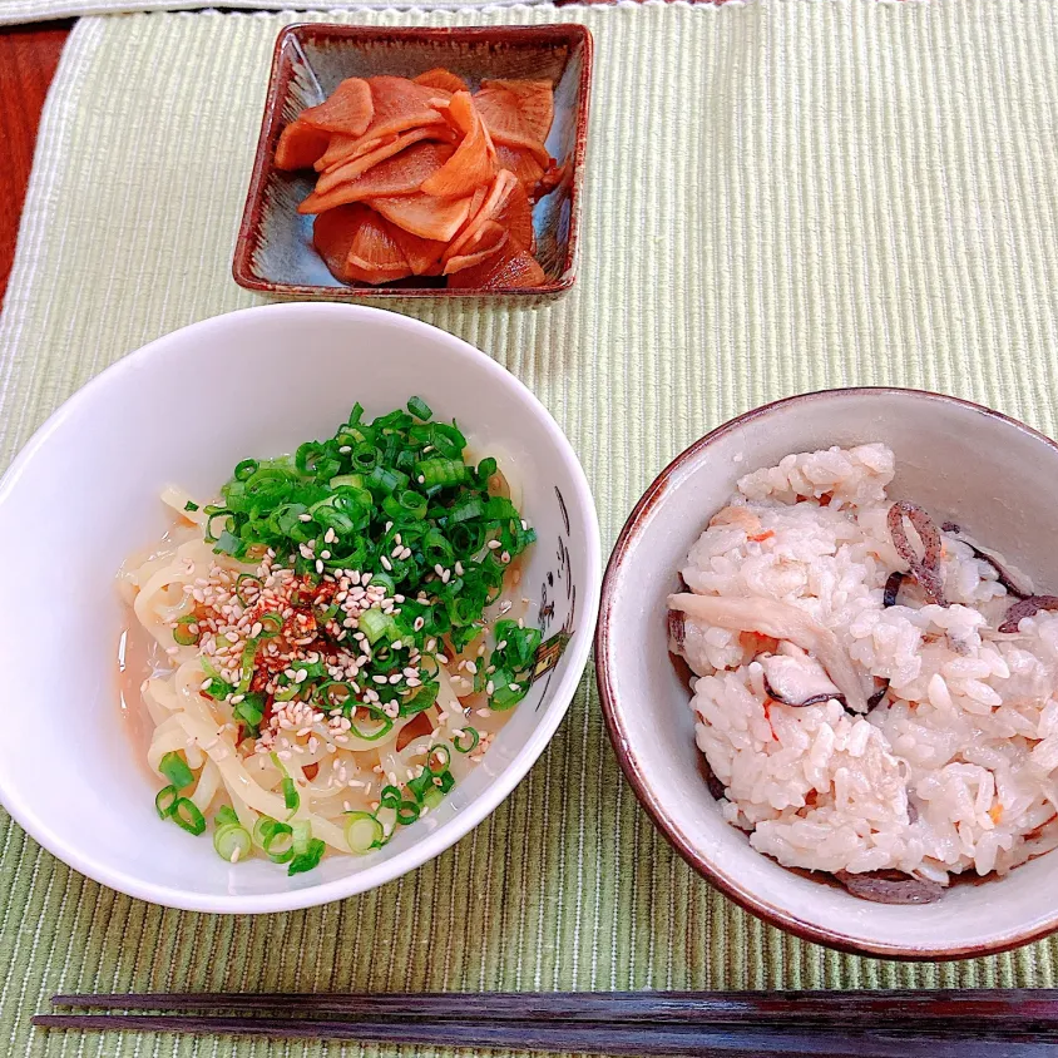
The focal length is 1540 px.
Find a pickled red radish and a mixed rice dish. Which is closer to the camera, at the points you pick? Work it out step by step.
Pickled red radish: at (428, 178), depth ≈ 39.4 cm
Mixed rice dish: at (883, 685), depth ≈ 32.0 cm
Compare the depths: 32.0 < 39.4
Closer: mixed rice dish
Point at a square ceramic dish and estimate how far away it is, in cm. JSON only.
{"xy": [406, 55], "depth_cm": 43.2}
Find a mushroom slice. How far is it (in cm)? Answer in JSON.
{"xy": [784, 629], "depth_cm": 31.7}
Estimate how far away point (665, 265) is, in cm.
42.2
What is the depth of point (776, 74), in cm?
45.1
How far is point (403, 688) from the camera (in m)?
0.323
